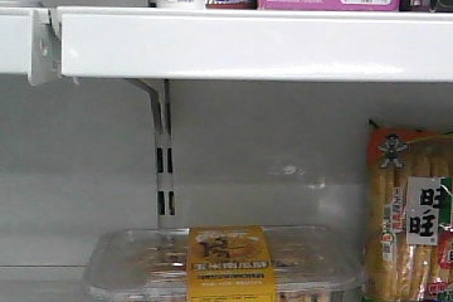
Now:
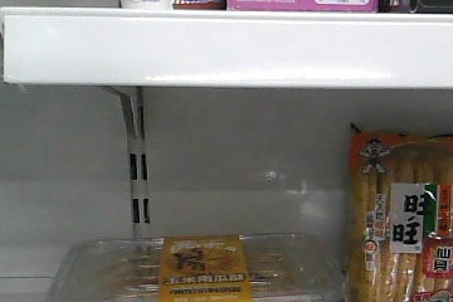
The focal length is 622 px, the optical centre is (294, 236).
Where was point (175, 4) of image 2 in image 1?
[208, 4]
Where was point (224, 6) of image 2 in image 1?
[254, 6]
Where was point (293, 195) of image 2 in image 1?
[313, 189]
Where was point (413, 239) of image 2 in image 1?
[429, 231]
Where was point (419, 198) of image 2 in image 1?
[435, 191]
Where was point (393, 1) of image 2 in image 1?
[413, 1]
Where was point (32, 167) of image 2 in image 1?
[63, 160]
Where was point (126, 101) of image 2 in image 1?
[154, 97]
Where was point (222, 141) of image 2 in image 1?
[244, 136]
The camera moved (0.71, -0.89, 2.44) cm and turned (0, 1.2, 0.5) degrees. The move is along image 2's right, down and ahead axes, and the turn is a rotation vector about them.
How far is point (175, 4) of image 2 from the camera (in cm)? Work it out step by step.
Match in image 1: (208, 4)
Lens distortion: small
With the camera's turn undone = (208, 4) rotated by (0, -1.2, -0.5) degrees = (193, 4)
Shift in x = 193 − 175 = 18 px
Pixels from centre = 193 − 294 = -101 px
Depth = (focal length × move right − pixels from centre × move ahead) ÷ shift = (622 × 0.71 − (-101) × 2.44) ÷ 18 = (441.62 − (-246.44)) ÷ 18 = 688.06 ÷ 18 = 38.2 cm
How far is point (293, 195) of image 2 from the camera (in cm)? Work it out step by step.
Match in image 1: (313, 189)
Lens distortion: small
With the camera's turn undone = (313, 189) rotated by (0, -1.2, -0.5) degrees = (300, 189)
Shift in x = 300 − 293 = 7 px, too small to triangulate
Estimated depth ≈ 68.7 cm
